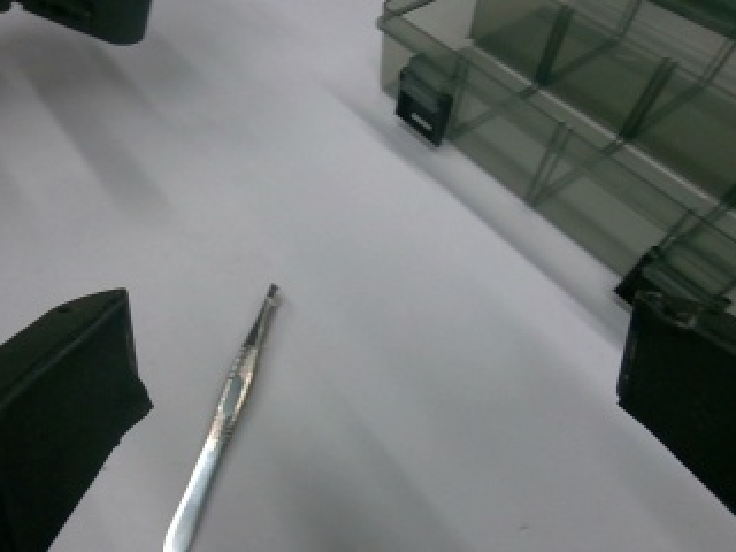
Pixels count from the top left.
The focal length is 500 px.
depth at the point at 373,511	14.2 centimeters
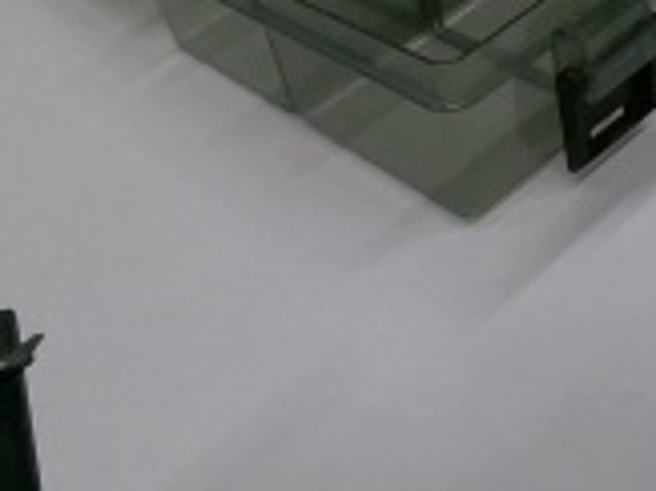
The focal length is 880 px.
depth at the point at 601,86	17.7 centimeters
